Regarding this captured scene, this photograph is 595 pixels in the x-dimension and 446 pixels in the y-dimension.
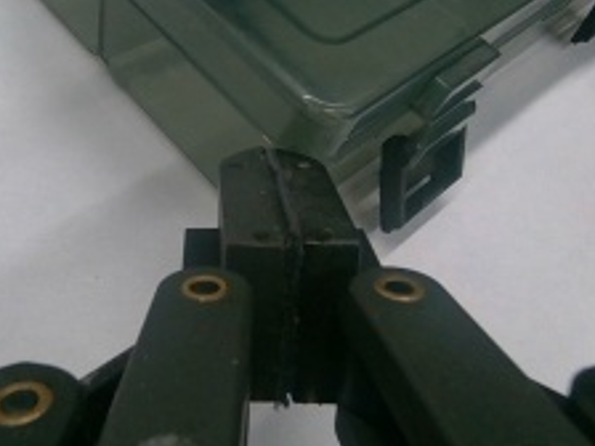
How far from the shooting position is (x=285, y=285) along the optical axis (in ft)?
0.249

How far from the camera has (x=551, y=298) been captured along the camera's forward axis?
15.1cm

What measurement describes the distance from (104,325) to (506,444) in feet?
0.267

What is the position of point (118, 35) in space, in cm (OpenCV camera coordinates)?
(-4.2, -4.4, 12.9)

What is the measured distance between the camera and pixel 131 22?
0.122 meters

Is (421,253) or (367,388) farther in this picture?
(421,253)

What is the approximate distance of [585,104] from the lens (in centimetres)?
19.6

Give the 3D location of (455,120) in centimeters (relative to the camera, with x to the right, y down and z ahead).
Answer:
(3.4, -2.3, 13.2)

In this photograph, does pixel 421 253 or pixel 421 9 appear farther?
pixel 421 253

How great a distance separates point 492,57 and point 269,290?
82 mm

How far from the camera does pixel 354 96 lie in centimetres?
10.3

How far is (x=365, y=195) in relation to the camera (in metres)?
0.149

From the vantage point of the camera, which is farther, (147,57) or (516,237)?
(516,237)

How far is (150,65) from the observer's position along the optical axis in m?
0.127

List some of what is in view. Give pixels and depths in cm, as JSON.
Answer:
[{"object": "latch", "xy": [421, 171], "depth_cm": 13.8}]

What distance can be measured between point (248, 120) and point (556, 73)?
137 millimetres

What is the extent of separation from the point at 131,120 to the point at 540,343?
0.109 meters

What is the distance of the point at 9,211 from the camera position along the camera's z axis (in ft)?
0.384
